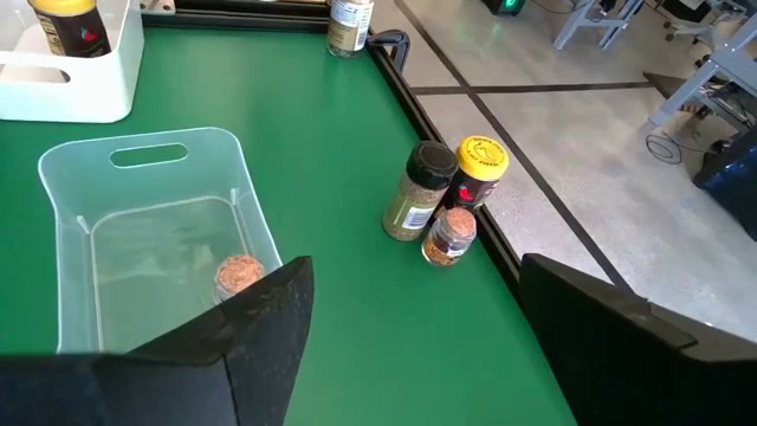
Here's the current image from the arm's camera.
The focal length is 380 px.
tool tip to the pinkish-lidded jar, distance please
Answer in millimeters.

206 mm

